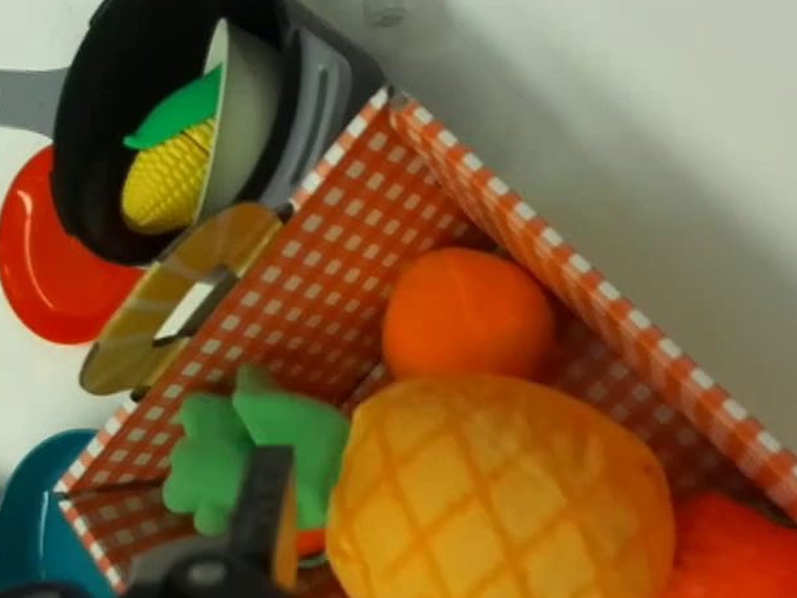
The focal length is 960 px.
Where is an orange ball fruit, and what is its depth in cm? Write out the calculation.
Position in the image: (468, 314)
Opposite edges: (384, 312), (556, 312)
Apparent span = 556 - 384 = 172 px
Physical span ≈ 5.7 cm
Depth = focal length * physical span / apparent span = 960 * 5.7 / 172 = 31.8 cm
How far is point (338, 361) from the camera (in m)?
0.365
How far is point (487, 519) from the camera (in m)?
0.251
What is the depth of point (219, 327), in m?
0.308
